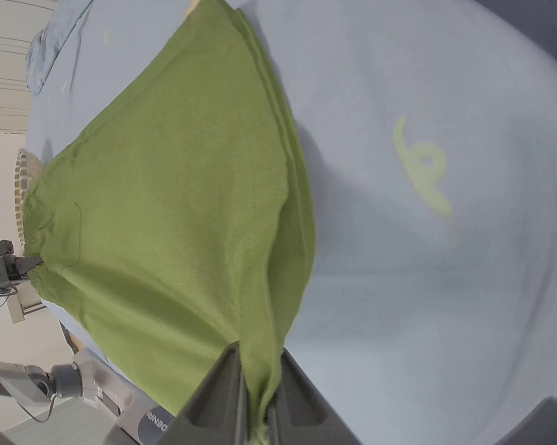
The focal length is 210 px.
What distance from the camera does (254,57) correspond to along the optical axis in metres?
0.117

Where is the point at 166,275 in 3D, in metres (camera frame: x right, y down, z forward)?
(-0.091, 0.043, 0.155)

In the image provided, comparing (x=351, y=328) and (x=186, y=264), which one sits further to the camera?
(x=186, y=264)

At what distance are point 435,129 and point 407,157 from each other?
0.071 ft

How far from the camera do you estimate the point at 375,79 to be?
0.100 m

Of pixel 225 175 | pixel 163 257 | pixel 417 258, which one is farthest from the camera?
pixel 163 257

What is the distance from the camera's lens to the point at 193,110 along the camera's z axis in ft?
0.441

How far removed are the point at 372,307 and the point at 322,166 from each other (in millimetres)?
83

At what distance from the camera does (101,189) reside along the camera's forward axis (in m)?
0.187

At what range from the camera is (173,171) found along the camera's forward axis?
0.477 ft

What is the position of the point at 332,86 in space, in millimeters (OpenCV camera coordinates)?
(32, -76, 109)

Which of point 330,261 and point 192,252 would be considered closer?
point 330,261

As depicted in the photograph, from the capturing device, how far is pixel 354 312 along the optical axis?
0.370 ft

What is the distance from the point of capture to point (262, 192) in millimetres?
116

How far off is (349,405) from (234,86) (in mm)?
228

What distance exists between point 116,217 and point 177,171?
0.332 ft

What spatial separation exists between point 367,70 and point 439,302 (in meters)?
0.129

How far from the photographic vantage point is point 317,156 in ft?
0.378

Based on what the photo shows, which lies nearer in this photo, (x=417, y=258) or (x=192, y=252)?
(x=417, y=258)

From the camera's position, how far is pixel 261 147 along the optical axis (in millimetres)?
117

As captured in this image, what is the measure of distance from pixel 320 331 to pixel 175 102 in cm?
19.2

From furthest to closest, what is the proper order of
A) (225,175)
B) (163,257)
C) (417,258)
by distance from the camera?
(163,257) > (225,175) > (417,258)

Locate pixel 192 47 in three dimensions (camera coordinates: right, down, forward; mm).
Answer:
(-62, -139, 130)
